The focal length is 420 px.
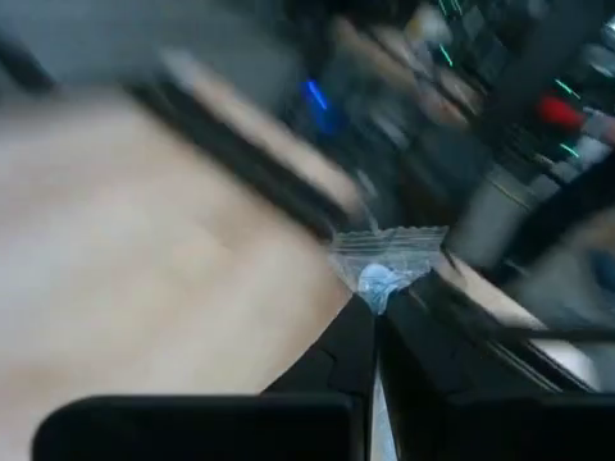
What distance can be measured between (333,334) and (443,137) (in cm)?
36.7

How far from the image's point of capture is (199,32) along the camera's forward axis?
3.079 meters

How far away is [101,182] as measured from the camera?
392 mm

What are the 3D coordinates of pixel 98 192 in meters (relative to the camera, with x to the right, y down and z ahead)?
(-0.184, -0.033, 0.380)

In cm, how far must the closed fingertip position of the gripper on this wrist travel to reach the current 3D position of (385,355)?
2.0

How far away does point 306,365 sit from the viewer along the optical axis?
6.6 centimetres

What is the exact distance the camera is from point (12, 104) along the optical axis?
0.404m

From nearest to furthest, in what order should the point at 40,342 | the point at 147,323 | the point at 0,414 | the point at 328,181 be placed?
the point at 0,414 < the point at 40,342 < the point at 147,323 < the point at 328,181

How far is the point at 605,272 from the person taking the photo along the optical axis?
208.4cm

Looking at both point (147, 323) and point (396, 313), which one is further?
point (147, 323)

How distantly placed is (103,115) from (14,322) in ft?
0.887

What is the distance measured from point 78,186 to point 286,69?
3262 millimetres

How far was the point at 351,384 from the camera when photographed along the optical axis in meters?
0.060

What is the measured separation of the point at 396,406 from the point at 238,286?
305 mm

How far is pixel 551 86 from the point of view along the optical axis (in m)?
0.351

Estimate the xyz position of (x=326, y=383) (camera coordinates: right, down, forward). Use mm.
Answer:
(3, 22, 60)

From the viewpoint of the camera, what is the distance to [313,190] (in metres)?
0.547

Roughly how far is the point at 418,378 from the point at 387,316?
0.86 inches

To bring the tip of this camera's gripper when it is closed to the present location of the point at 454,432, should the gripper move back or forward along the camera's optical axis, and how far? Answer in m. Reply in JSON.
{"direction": "back", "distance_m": 0.055}

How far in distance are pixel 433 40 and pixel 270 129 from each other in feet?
5.848

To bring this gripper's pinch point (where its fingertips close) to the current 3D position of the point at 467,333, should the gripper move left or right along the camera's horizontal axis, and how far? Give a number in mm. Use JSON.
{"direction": "right", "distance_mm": 160}

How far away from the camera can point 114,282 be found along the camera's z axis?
321mm

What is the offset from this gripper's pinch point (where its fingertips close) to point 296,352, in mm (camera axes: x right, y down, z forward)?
(-27, 83, 242)

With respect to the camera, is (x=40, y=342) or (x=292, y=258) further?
(x=292, y=258)

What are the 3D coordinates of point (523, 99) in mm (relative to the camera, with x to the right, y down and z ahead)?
(195, -119, 361)

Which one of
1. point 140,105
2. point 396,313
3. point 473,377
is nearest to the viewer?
point 473,377

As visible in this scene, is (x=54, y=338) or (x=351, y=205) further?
(x=351, y=205)
